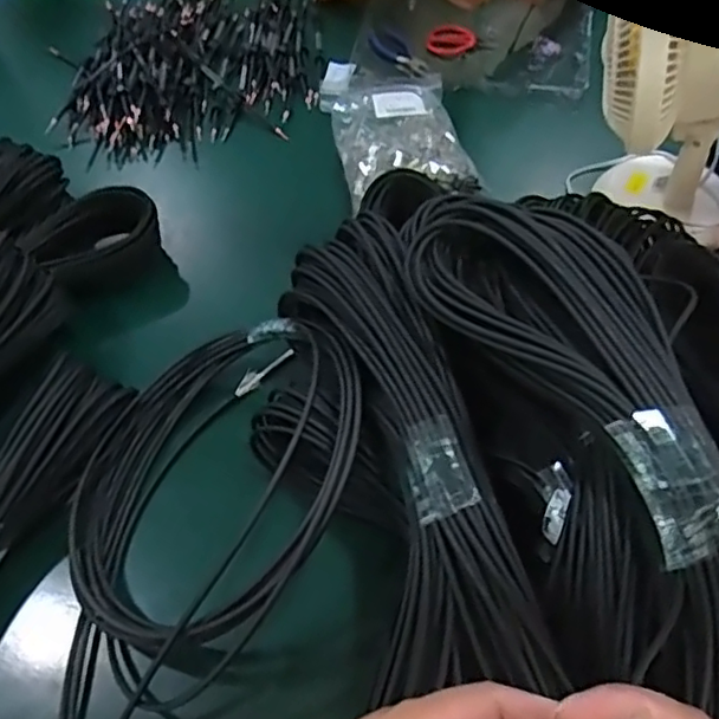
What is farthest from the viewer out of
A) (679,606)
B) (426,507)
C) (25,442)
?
(25,442)

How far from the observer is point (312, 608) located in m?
0.648

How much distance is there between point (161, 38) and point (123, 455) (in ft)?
2.330

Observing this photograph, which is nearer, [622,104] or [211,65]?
[622,104]

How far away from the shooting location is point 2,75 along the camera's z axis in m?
1.307

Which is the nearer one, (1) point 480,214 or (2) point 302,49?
(1) point 480,214

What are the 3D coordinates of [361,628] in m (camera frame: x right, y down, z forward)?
(0.002, 0.247, 0.650)

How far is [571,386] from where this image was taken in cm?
51.6

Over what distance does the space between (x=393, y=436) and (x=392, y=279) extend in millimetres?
148

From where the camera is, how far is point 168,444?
2.509 feet

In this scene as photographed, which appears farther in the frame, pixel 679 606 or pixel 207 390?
pixel 207 390

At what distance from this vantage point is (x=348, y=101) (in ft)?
3.334

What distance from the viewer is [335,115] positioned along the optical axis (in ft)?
3.308

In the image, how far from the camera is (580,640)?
0.487 meters

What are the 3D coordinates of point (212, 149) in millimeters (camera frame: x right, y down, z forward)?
(-217, -310, 1043)

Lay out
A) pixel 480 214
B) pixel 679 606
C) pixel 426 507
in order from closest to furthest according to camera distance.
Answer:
pixel 679 606
pixel 426 507
pixel 480 214

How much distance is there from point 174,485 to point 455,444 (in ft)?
1.133

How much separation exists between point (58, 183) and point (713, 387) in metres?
0.811

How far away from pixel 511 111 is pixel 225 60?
0.465 m

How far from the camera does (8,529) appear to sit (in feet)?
2.184

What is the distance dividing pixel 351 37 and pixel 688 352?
0.755m

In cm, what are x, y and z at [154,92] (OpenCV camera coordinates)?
(-30.7, -39.9, 105.7)

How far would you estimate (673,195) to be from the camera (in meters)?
0.856
